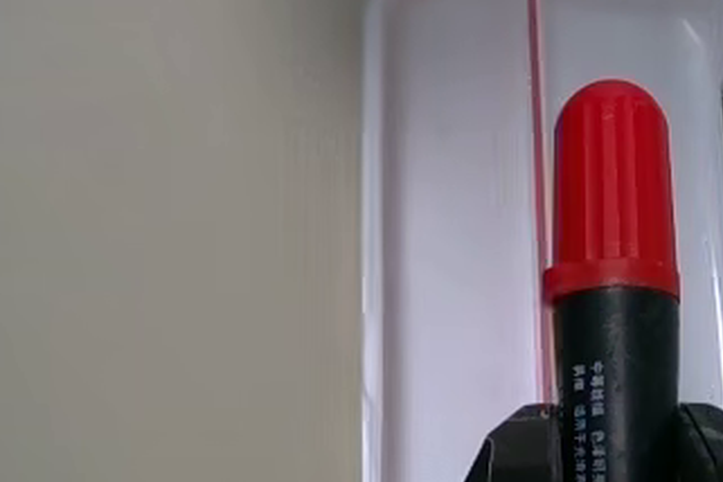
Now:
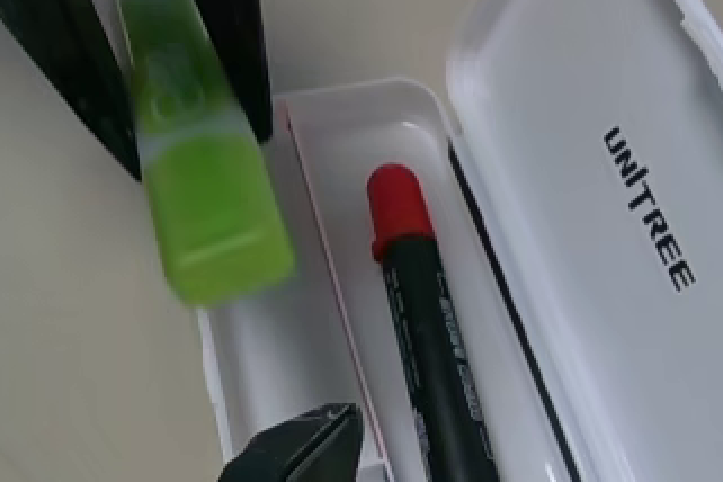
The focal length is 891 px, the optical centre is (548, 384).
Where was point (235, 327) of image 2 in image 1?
[403, 285]
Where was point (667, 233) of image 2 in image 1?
out of view
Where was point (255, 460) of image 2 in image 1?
on the gripper
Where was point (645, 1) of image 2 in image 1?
out of view
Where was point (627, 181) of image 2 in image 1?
out of view
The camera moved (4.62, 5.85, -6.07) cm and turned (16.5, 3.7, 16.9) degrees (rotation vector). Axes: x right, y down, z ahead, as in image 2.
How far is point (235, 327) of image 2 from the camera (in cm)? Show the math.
Same point in image 1: (403, 285)
Lens distortion: small
Without the rotation = (403, 285) rotated by (-16.5, -3.7, -16.9) degrees = (356, 597)
Parallax in y = 597 - 327 = 270 px
Pixels from centre = 597 - 384 = 213 px
Depth = (focal length * move down - pixels from centre * move ahead) / parallax = (891 * 5.85 - 213 * (-6.07)) / 270 = (5212.35 - (-1292.91)) / 270 = 6505.26 / 270 = 24.1 cm
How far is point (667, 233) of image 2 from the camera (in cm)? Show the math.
Same point in image 1: out of view, so can't triangulate
Depth by eye ~ 21.4 cm
